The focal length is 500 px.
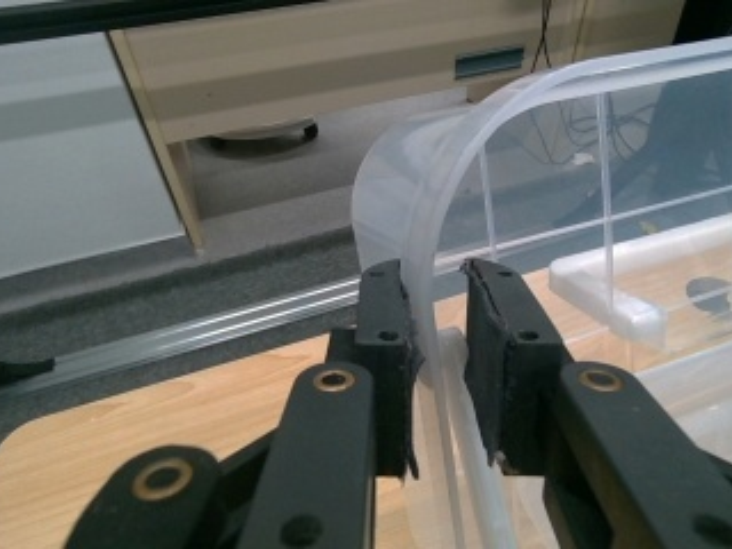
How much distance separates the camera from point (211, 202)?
1.561 m

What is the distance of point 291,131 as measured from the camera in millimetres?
1797

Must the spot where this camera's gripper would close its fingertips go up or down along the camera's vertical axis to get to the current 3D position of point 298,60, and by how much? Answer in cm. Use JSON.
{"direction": "up", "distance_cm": 51.4}

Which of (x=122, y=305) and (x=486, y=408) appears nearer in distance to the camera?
(x=486, y=408)

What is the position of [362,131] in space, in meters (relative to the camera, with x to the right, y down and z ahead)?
(-0.012, -0.529, 1.831)

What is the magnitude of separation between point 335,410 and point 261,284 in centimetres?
125.7

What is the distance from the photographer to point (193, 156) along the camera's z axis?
69.43 inches

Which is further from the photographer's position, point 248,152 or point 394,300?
point 248,152

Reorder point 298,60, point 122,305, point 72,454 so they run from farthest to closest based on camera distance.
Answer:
point 122,305
point 298,60
point 72,454

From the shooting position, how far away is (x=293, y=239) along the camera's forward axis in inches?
55.92

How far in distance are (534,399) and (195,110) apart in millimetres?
1246

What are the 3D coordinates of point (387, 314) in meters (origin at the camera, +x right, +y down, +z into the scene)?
(0.004, 0.007, 0.087)

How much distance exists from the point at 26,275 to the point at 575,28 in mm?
1587

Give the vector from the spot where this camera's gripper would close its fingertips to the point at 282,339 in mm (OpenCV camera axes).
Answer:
(-209, 146, 1058)

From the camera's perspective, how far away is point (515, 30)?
4.241 feet

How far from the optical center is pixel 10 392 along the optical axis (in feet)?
3.566

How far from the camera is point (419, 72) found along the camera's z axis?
1.288 meters

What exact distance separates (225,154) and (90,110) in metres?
0.694

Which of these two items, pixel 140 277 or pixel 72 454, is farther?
pixel 140 277

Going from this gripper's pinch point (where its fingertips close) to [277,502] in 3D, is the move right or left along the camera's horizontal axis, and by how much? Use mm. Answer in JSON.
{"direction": "left", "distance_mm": 24}

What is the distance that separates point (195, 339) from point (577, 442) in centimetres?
119.8

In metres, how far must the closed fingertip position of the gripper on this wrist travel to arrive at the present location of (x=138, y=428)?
0.301

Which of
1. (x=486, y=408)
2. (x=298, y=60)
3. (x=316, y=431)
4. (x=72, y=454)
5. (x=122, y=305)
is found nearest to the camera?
(x=316, y=431)

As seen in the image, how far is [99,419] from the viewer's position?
349mm

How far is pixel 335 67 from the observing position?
3.973 ft

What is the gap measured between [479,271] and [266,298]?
1.191 meters

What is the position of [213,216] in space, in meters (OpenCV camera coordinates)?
(-0.460, -0.177, 1.516)
